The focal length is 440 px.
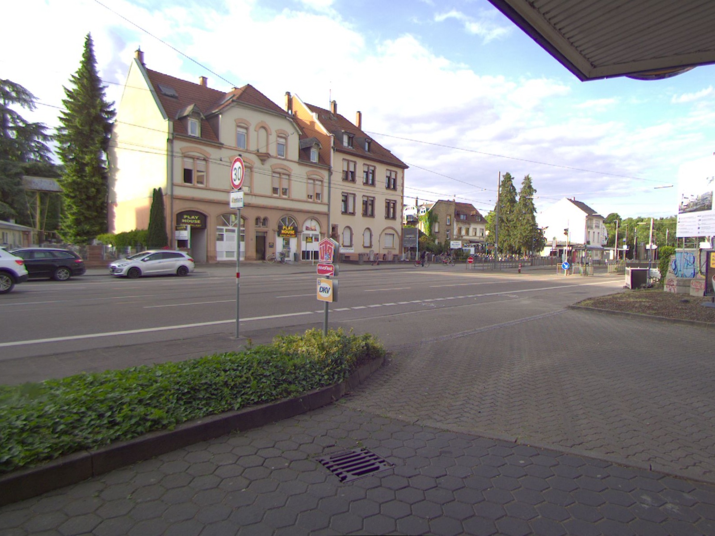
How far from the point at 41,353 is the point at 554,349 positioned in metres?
8.19

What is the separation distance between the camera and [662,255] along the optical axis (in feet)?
70.1

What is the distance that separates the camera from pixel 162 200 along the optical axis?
1318 inches

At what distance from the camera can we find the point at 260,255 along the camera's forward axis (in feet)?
130

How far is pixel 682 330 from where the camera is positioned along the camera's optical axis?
28.4 feet

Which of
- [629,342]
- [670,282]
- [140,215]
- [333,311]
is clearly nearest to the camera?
[629,342]

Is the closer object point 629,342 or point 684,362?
point 684,362

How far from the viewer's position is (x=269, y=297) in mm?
14901

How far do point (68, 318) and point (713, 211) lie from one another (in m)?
21.0

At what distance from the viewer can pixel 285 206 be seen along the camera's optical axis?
4116 cm

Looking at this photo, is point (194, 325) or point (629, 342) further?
point (194, 325)

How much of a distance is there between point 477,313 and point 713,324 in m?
5.31

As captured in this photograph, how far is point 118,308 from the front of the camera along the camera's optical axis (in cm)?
1186

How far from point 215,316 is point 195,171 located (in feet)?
99.7

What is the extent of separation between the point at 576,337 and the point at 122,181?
3978 centimetres

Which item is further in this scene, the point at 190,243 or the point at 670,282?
the point at 190,243

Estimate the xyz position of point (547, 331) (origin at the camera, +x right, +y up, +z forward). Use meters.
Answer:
(4.07, -1.30, 9.17)

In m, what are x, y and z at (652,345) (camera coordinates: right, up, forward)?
(5.13, -1.30, 7.35)

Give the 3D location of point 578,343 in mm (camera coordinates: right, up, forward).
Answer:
(4045, -1329, 7827)

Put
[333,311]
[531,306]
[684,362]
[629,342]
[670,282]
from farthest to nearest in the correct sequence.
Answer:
[670,282]
[531,306]
[333,311]
[629,342]
[684,362]

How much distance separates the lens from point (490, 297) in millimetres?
16843

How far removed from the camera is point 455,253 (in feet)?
199

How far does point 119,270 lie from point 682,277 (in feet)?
89.2
